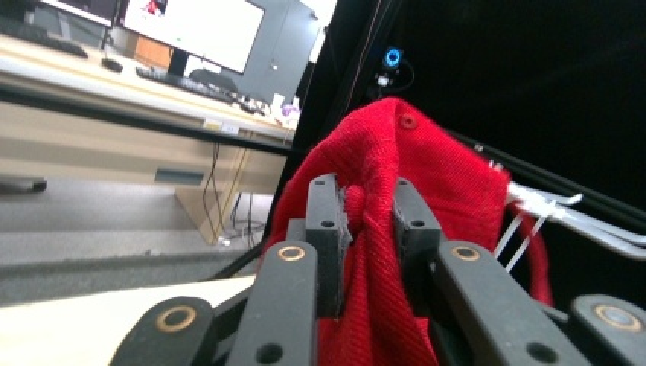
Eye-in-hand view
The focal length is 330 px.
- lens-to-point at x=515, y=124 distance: 106.5 centimetres.
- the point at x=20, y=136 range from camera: 109.5 centimetres.
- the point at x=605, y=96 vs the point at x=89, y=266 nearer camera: The point at x=605, y=96.
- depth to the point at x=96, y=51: 147.9 centimetres.
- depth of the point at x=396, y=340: 7.9 centimetres.
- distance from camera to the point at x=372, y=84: 147.4 centimetres.
